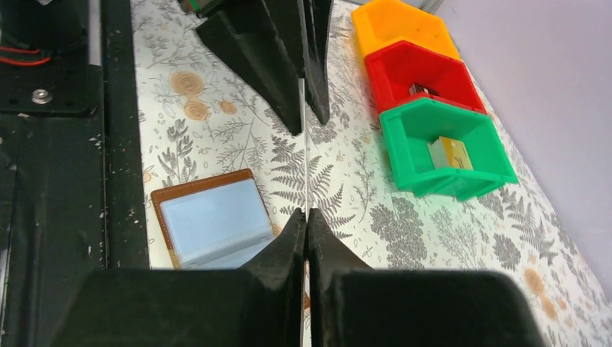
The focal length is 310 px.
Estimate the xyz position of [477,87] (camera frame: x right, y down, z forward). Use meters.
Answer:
(0.388, -0.205, 0.713)

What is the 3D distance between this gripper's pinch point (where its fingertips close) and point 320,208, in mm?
227

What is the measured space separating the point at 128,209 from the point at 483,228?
19.12 inches

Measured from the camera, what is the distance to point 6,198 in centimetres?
24.8

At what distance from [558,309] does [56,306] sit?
24.68 inches

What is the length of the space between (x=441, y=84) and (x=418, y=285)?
61.3 cm

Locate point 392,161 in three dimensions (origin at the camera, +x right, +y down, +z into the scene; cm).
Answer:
(11.4, -2.1, 42.4)

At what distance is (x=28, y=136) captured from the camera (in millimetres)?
278

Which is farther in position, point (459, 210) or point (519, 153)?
point (519, 153)

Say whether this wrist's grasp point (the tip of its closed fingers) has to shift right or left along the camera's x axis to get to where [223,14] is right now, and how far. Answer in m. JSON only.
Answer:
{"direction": "left", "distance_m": 0.044}

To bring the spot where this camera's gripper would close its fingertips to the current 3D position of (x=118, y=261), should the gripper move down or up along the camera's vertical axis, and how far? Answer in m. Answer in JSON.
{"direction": "down", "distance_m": 0.053}

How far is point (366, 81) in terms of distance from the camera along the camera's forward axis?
540 mm

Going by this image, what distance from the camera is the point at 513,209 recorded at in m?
0.55

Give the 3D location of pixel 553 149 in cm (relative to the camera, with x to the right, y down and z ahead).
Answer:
(47.7, -5.4, 60.3)

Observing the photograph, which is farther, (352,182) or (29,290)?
(352,182)

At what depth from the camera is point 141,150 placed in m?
0.32

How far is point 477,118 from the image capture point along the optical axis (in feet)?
1.57

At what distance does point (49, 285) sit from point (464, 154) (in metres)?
0.54

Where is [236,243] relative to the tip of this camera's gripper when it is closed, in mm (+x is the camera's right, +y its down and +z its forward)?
(-70, 46, 154)

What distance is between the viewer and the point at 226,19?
0.17 m

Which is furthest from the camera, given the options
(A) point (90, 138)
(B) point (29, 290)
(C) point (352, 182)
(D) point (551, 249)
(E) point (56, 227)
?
(D) point (551, 249)

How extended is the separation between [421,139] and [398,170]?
0.13m

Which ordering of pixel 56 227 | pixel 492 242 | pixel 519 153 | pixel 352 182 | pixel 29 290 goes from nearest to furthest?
pixel 29 290, pixel 56 227, pixel 352 182, pixel 492 242, pixel 519 153

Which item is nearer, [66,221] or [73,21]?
[66,221]

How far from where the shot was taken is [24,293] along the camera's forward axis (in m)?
0.23

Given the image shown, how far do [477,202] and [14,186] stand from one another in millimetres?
581

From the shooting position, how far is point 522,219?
0.54 meters
